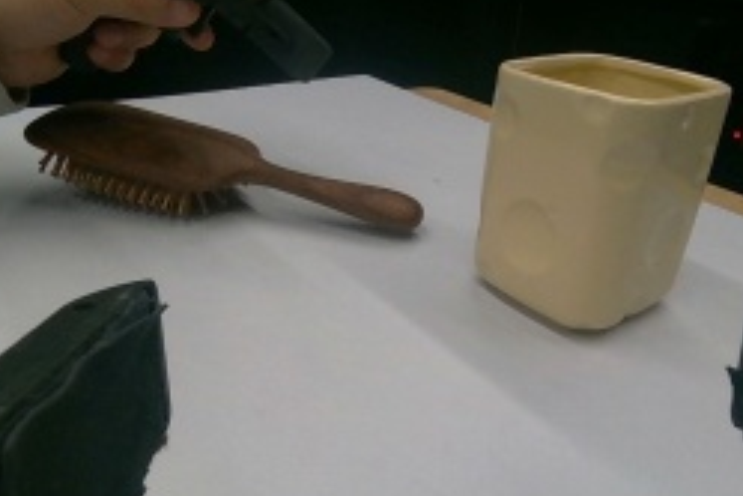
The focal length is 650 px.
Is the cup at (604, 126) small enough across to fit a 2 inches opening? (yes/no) no
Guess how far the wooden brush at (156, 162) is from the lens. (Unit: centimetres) Roughly 36.1 centimetres from the viewpoint.
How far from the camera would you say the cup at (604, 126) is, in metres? 0.249 metres.
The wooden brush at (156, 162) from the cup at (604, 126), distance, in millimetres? About 241 millimetres.
